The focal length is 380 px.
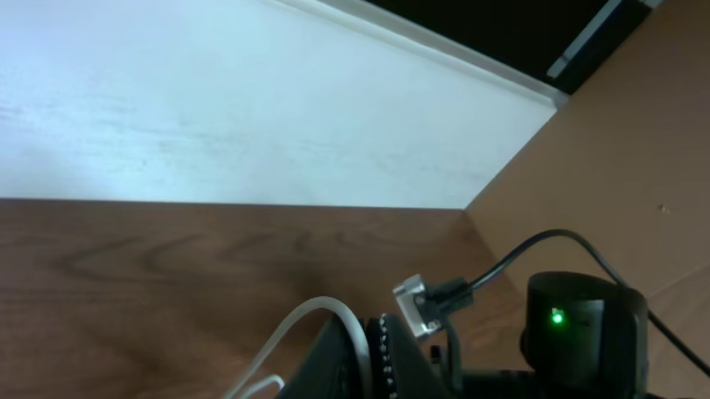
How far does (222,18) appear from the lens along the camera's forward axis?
0.427 meters

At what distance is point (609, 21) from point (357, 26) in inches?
24.62

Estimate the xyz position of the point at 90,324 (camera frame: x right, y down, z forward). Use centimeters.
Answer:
(-30.6, 14.5, 44.4)

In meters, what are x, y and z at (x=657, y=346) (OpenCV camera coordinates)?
(0.582, 0.283, 0.706)

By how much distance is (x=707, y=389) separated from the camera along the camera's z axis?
65.1 centimetres

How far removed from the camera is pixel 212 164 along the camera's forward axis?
585 millimetres

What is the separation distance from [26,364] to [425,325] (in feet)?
1.359

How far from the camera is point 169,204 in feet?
1.989

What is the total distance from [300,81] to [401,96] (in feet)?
0.611

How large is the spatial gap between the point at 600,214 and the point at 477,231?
31.3cm

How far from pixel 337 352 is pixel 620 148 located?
0.895m

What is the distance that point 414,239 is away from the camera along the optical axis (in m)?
0.868

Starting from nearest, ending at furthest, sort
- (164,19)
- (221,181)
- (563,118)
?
(164,19), (221,181), (563,118)

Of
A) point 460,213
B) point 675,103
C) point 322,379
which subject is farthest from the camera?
point 460,213

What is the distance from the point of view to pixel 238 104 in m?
0.522

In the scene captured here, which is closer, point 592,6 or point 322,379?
point 322,379

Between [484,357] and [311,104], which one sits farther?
[484,357]

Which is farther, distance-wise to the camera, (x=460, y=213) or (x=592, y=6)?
(x=460, y=213)

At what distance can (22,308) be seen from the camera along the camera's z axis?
42.4 centimetres

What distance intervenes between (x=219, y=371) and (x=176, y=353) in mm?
57

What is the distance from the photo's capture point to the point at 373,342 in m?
0.084

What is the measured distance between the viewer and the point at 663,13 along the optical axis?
720mm

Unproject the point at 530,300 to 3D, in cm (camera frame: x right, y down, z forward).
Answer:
(12.0, 6.9, 25.6)
